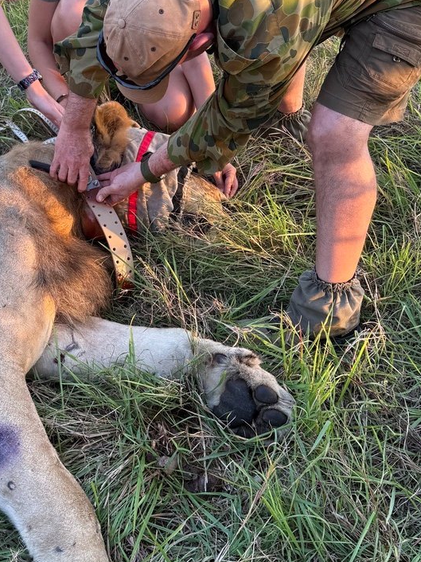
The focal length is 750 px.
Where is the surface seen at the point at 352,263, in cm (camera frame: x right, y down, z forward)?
(54, -7, 292)

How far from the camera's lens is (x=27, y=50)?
13.9 feet

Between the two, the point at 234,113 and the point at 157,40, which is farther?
the point at 234,113

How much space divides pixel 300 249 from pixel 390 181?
0.54 m

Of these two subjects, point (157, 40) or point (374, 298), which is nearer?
point (157, 40)

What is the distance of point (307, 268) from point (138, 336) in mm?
784

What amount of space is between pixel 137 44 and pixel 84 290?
1192 millimetres

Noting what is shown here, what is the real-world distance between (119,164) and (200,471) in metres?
1.35

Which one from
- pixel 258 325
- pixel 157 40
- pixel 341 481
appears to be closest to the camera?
pixel 157 40

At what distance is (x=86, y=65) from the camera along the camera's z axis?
2.67 metres

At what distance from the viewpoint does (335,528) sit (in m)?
2.43

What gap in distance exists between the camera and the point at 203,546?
7.88ft

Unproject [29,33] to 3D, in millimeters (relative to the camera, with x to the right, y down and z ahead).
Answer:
(-1039, -1427, 4121)

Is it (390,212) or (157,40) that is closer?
(157,40)

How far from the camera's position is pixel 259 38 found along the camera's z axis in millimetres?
2267

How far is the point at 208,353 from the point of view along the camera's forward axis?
281 cm

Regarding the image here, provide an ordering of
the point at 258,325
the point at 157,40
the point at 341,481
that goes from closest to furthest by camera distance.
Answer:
1. the point at 157,40
2. the point at 341,481
3. the point at 258,325

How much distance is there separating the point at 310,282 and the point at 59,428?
3.57 ft

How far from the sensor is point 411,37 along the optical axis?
8.79 feet

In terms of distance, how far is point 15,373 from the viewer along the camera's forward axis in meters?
2.53

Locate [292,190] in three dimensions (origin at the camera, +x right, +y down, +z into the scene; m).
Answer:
(0.39, -0.44, 3.61)

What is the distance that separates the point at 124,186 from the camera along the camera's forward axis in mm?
3015

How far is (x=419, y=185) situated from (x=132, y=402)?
5.63ft
